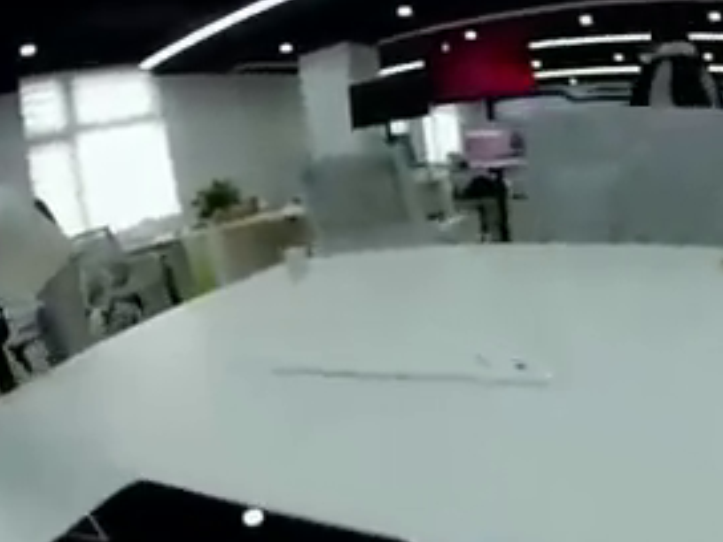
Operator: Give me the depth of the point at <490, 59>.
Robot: Roughly 291.0 centimeters
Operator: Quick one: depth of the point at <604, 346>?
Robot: Roughly 45.8 centimeters
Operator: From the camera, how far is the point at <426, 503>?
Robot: Roughly 28.1 centimeters
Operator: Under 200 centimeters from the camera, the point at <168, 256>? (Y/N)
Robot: N
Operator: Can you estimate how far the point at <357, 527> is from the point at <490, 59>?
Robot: Roughly 303.4 centimeters
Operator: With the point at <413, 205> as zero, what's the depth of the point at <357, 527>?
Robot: Roughly -176.8 centimeters
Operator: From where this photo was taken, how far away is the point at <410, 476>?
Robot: Roughly 31.1 centimeters
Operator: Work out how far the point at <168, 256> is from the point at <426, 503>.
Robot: Roughly 450.0 centimeters
